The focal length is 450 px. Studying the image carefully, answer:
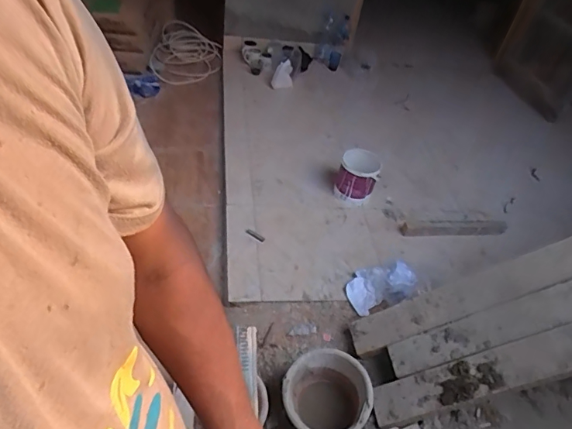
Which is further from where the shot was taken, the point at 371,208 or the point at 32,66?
the point at 371,208

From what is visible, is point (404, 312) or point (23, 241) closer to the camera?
point (23, 241)

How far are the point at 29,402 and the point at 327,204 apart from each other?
72.98 inches

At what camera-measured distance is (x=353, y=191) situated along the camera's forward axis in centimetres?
201.8

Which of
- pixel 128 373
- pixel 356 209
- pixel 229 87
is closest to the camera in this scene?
pixel 128 373

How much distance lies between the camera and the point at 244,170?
2214mm

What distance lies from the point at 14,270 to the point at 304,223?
1.81 metres

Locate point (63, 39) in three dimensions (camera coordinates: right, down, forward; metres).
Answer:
(-0.121, -0.095, 0.247)

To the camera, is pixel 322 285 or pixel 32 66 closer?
pixel 32 66

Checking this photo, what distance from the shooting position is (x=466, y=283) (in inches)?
54.78

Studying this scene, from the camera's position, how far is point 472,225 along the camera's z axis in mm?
2016

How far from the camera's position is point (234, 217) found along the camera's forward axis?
1922mm

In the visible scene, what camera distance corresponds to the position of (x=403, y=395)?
1.31 m

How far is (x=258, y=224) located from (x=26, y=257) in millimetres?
1695

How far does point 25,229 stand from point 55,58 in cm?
9.6

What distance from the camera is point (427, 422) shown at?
53.06 inches

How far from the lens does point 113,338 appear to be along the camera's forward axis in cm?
26.9

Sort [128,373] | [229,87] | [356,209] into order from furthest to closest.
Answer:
1. [229,87]
2. [356,209]
3. [128,373]

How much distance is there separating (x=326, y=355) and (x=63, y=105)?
47.77 inches

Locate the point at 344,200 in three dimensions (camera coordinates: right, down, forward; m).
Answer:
(0.264, -0.065, 2.046)

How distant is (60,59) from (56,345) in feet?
0.49

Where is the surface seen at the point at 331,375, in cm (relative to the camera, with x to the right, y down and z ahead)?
(14.2, 50.8, 142.5)

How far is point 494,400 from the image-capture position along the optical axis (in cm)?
147.3
